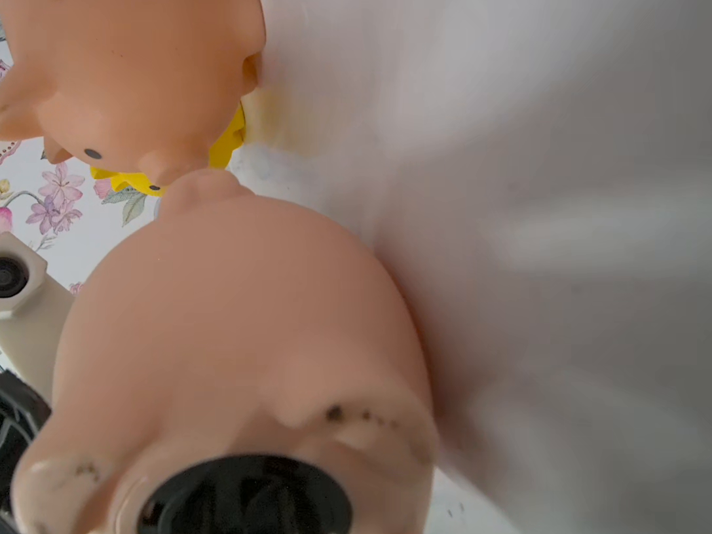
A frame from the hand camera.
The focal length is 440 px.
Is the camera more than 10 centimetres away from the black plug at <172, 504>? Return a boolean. false
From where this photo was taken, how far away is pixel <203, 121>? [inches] 6.6 inches
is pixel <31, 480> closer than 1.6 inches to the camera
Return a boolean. false
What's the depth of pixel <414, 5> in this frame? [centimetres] 7.4 centimetres
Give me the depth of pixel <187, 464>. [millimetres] 72 millimetres
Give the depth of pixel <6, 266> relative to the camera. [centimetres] 17.1 centimetres
